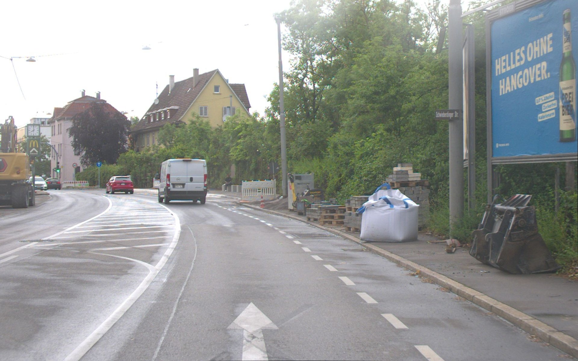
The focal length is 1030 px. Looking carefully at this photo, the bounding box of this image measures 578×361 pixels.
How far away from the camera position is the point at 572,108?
16550mm

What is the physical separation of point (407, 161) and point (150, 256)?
11.1 metres

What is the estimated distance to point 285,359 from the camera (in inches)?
327

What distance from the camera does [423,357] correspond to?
27.8 ft

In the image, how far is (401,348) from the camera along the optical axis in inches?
356

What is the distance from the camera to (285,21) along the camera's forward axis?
6165 centimetres

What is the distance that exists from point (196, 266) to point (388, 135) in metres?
14.9

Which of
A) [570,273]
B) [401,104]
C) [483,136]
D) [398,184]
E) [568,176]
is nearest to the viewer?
[570,273]

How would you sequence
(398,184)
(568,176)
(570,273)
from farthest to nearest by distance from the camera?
(398,184) > (568,176) > (570,273)

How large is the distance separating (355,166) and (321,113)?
28.1 meters

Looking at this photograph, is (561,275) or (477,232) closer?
(561,275)

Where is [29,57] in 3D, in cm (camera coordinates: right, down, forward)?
(-1283, -591, 5131)

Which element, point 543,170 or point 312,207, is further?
point 312,207

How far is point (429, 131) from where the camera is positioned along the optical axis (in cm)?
2765

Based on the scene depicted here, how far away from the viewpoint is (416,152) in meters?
27.3

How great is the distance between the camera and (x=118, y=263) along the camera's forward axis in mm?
16372

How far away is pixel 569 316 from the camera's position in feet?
33.7

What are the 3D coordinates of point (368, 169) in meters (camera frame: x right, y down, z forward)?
(2.56, -0.24, 32.47)

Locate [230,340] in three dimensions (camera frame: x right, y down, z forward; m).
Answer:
(-0.50, 1.45, 9.24)

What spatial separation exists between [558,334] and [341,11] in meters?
47.6

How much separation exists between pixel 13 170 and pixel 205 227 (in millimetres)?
20258

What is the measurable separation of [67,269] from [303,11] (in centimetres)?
4676

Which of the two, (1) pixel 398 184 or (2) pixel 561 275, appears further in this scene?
(1) pixel 398 184
